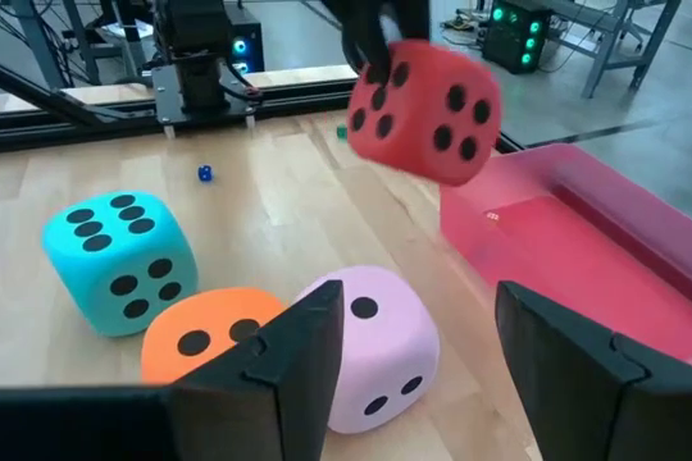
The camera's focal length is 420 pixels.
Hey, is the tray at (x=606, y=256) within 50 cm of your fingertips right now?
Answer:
Yes
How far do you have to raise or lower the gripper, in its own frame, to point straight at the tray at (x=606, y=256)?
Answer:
Down by 12.6 cm
